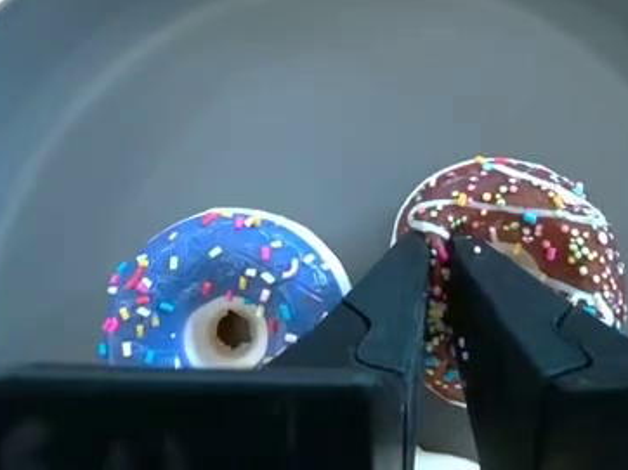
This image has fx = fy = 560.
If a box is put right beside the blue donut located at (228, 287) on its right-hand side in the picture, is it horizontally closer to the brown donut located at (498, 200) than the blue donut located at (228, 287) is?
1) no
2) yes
2
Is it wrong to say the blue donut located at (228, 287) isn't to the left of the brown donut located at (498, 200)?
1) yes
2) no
1
